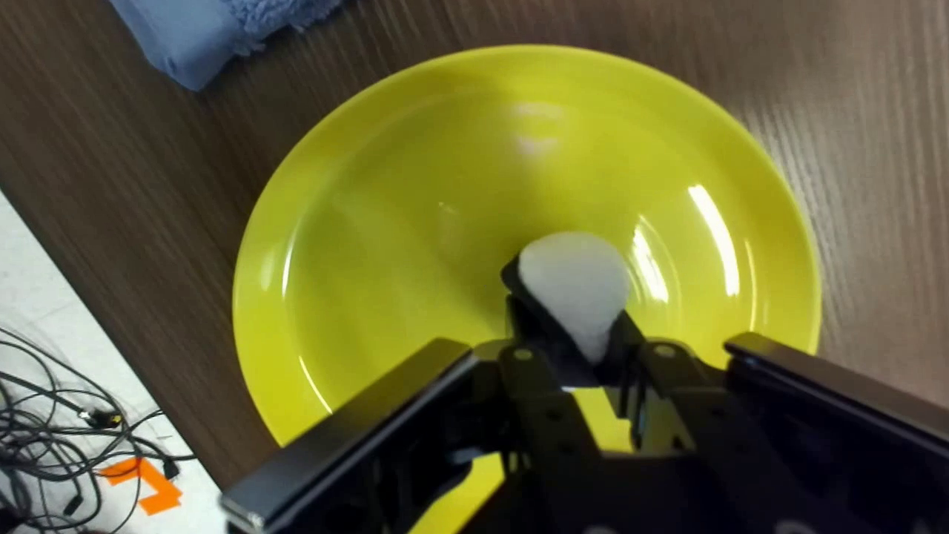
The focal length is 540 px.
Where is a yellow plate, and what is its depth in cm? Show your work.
Position in the image: (515, 143)
Endpoints: (236, 271), (780, 176)
Size in pixels = sqrt((780 - 236)^2 + (271 - 176)^2) = 552 px
Real size ≈ 16.9 cm
Depth = focal length * real size / size in pixels = 540 * 16.9 / 552 = 16.5 cm
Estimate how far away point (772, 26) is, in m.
0.16
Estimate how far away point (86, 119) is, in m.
0.18
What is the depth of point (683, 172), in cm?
16.8
